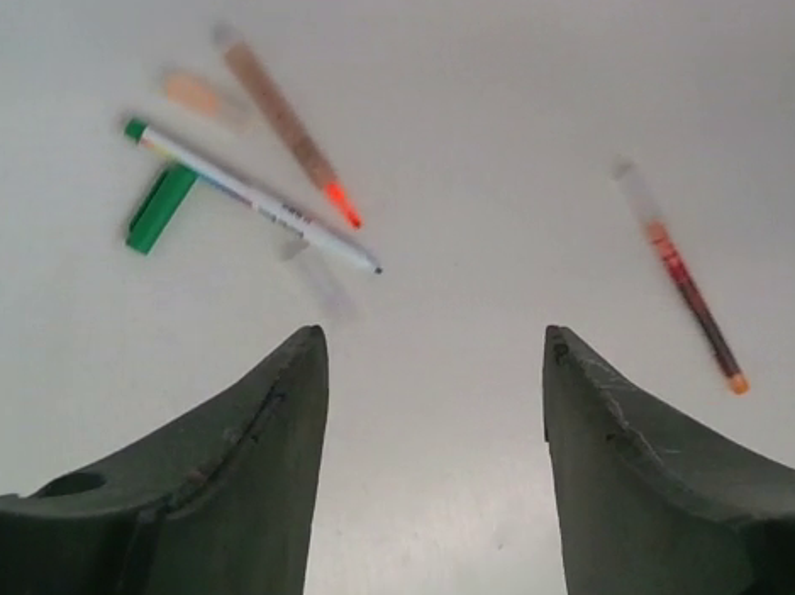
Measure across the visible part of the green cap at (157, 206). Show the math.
True span ≈ 4.3 cm
Edges: (131, 248), (184, 167)
Span in pixels = √((184 - 131)² + (248 - 167)²) = 97 px
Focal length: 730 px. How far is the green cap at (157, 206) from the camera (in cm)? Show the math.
Distance from the camera = focal length × true span / span in pixels = 730 × 4.3 / 97 = 32.4 cm
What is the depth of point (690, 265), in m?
0.41
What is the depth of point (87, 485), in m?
0.07
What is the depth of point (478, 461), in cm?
37.6
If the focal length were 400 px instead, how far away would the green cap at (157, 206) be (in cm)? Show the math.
Distance from the camera = focal length × true span / span in pixels = 400 × 4.3 / 97 = 17.7 cm
